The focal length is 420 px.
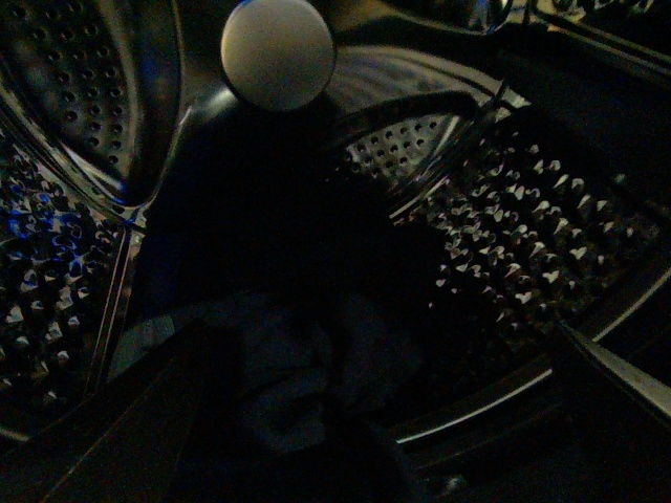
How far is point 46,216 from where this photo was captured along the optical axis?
34.5cm

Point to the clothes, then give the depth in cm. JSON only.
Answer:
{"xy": [278, 384], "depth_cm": 26.1}

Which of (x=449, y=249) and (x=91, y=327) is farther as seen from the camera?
(x=449, y=249)

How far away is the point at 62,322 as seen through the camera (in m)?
0.315

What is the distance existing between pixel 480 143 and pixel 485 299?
0.201m

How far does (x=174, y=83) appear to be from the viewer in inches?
14.47

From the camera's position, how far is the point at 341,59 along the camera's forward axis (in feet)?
1.389

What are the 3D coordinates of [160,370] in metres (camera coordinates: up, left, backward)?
(-0.021, 0.033, -0.079)

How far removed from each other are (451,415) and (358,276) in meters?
0.164

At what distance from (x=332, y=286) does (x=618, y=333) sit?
211mm

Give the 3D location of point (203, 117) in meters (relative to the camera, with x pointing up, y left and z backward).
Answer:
(0.132, 0.124, -0.394)

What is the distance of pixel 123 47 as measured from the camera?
341 mm

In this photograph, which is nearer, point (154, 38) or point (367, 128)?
point (154, 38)

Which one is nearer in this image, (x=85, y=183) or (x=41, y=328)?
(x=41, y=328)

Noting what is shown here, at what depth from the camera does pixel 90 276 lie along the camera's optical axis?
361 millimetres

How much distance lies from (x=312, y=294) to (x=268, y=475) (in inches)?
6.56

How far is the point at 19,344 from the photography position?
281 mm

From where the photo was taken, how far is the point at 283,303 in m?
0.344
